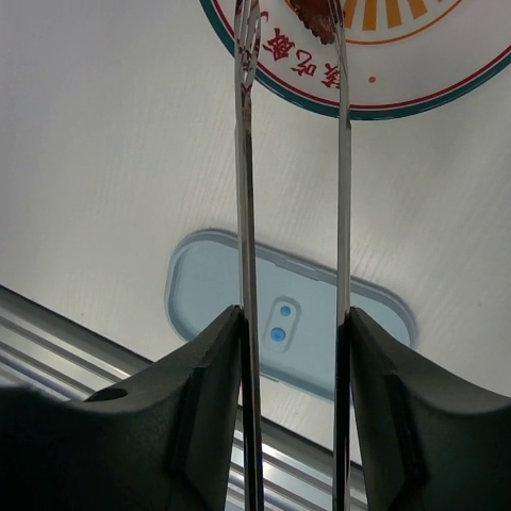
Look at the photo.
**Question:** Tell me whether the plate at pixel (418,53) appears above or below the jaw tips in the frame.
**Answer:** Above

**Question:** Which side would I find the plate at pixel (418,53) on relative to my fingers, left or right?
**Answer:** Right

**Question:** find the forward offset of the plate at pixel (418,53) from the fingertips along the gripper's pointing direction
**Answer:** ~14.6 centimetres

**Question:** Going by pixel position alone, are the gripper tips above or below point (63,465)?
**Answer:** Above

